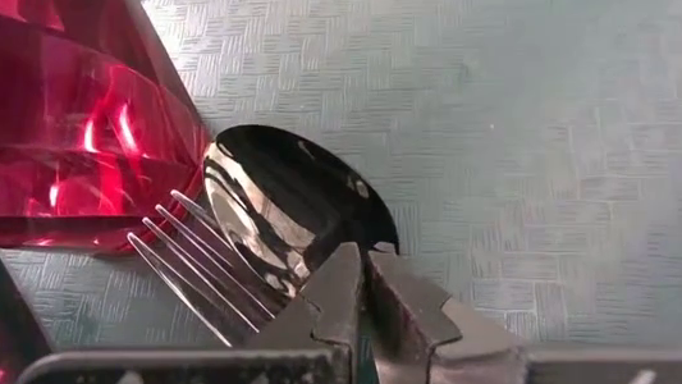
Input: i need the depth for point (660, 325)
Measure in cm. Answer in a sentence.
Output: The depth of point (660, 325) is 12.9 cm.
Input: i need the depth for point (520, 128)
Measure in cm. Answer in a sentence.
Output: The depth of point (520, 128) is 15.3 cm.
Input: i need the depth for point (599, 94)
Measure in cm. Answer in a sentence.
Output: The depth of point (599, 94) is 15.5 cm.
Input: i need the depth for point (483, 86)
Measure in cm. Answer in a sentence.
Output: The depth of point (483, 86) is 15.9 cm.
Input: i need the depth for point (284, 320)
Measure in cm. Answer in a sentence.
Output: The depth of point (284, 320) is 6.5 cm.
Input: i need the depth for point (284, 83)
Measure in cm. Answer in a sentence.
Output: The depth of point (284, 83) is 16.5 cm.
